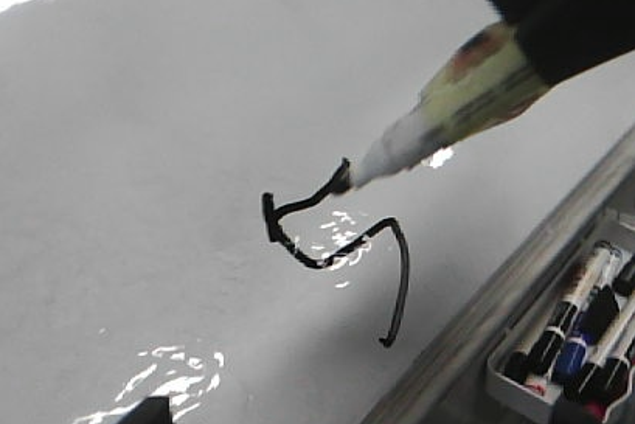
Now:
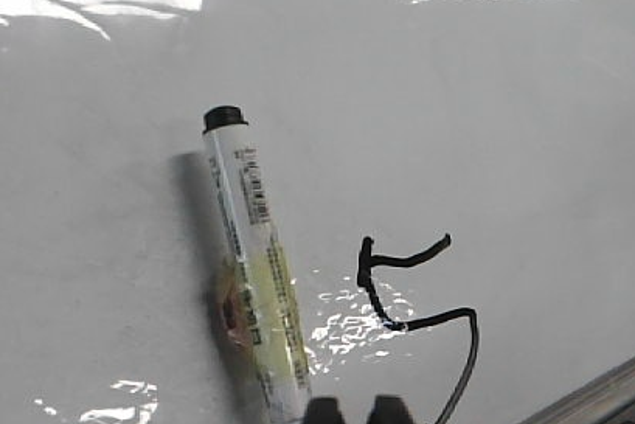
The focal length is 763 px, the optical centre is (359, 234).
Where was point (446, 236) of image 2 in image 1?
[344, 161]
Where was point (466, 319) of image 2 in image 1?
[388, 229]
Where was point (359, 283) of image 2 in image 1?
[271, 239]
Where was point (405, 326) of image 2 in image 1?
[331, 260]
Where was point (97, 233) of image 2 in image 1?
out of view
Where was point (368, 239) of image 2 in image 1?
[267, 195]
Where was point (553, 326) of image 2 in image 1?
[477, 201]
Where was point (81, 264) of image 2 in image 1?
out of view
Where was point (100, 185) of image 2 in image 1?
out of view
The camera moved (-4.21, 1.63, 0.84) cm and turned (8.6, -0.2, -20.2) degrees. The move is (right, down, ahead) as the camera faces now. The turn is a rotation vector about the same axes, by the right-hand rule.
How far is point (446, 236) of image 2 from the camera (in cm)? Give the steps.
Same point in image 1: (344, 161)
Lens distortion: small
With the camera's turn undone = (344, 161) rotated by (-8.6, 0.2, 20.2) degrees = (353, 273)
Disparity in x = 353 - 446 = -93 px
Pixels from centre = 353 - 359 = -6 px
Depth = (focal length * move right - pixels from centre * move ahead) / disparity = (763 * (-4.21) - (-6) * 0.84) / (-93) = (-3212.23 - (-5.04)) / (-93) = -3207.19 / (-93) = 34.5 cm
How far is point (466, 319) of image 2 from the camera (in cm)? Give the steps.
Same point in image 1: (388, 229)
Lens distortion: small
With the camera's turn undone = (388, 229) rotated by (-8.6, 0.2, 20.2) degrees = (371, 353)
Disparity in x = 371 - 466 = -95 px
Pixels from centre = 371 - 359 = 12 px
Depth = (focal length * move right - pixels from centre * move ahead) / disparity = (763 * (-4.21) - 12 * 0.84) / (-95) = (-3212.23 - 10.08) / (-95) = -3222.31 / (-95) = 33.9 cm
